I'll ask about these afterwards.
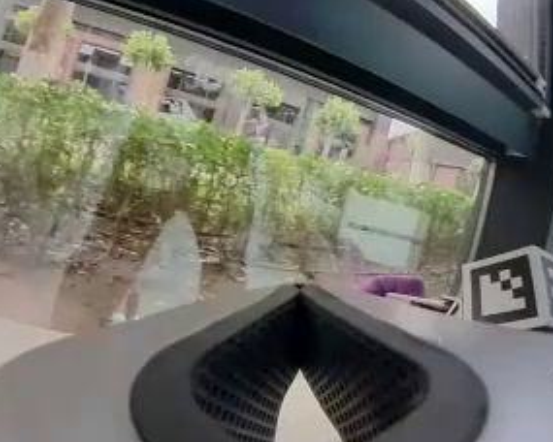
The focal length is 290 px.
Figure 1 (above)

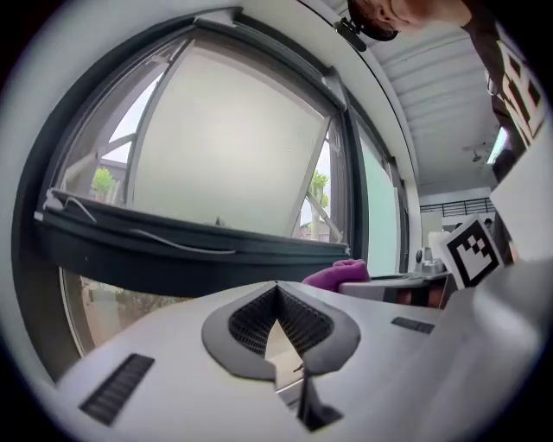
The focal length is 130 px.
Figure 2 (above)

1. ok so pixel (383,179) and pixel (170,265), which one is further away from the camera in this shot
pixel (383,179)
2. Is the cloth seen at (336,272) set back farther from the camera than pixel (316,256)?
No.
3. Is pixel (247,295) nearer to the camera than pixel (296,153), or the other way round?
pixel (247,295)
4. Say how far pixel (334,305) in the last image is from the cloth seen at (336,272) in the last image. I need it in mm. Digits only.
96
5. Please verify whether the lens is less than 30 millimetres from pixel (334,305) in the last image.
No.
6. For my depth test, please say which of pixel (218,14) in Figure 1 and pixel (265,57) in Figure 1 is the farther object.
pixel (265,57) in Figure 1
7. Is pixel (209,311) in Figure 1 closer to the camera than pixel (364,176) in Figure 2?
Yes.
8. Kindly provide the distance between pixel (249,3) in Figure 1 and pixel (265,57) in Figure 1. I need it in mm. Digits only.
78
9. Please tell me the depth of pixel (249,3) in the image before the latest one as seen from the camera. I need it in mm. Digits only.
155
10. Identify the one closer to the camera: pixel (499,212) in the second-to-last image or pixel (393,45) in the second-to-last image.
pixel (393,45) in the second-to-last image
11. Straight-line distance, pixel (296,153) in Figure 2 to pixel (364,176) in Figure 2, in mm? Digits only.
318
